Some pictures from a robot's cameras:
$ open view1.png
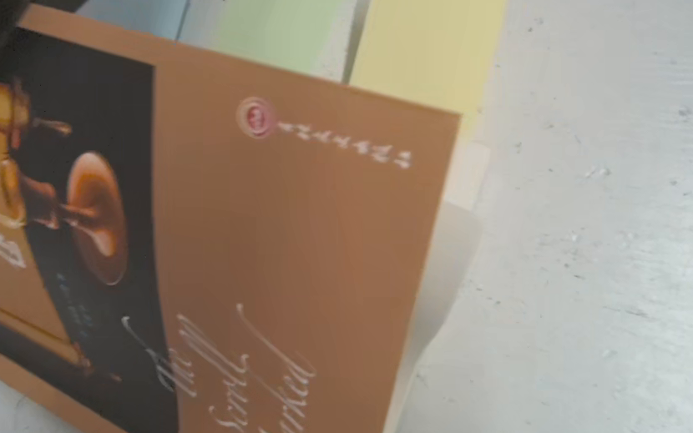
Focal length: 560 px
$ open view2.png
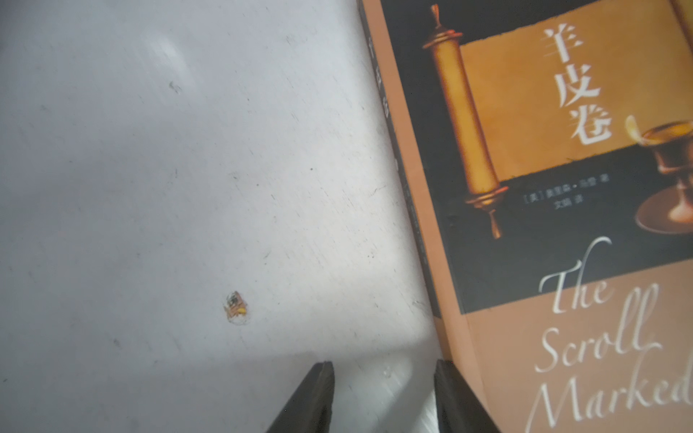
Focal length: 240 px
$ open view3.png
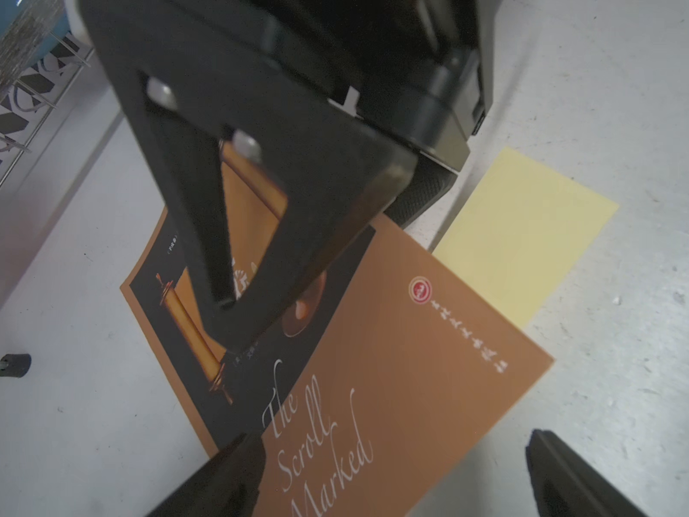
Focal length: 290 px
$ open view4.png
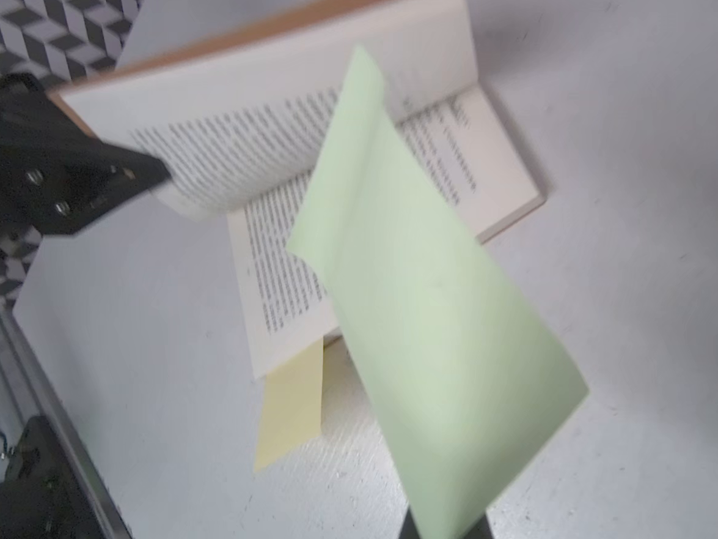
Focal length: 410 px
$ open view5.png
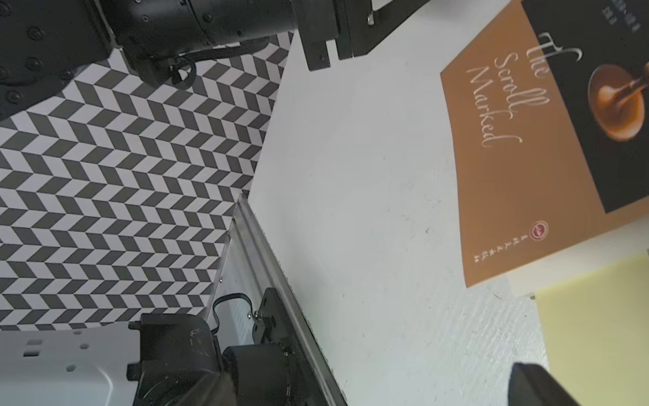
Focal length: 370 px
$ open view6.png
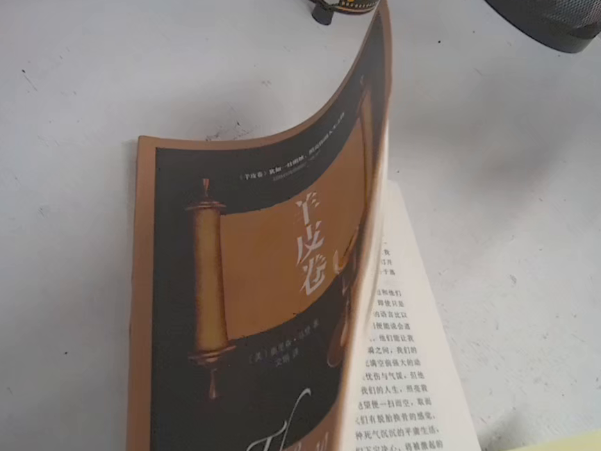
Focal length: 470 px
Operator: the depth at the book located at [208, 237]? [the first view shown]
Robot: 12.2 centimetres
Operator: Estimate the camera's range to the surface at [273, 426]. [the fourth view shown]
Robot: 24.9 centimetres
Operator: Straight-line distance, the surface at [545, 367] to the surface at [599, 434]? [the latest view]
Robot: 3.9 centimetres
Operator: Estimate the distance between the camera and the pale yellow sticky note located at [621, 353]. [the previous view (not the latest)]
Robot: 15.2 centimetres
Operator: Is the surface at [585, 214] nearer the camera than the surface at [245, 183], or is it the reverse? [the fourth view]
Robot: The surface at [585, 214]
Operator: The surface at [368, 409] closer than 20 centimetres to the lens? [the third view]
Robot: Yes
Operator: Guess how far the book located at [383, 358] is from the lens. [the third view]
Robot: 10.8 centimetres
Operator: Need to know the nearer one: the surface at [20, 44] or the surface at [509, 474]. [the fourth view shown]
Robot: The surface at [509, 474]
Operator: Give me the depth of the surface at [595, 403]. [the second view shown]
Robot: 9.5 centimetres
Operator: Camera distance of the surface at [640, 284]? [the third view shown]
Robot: 11.3 centimetres
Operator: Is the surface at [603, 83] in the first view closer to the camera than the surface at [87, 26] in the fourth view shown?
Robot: Yes
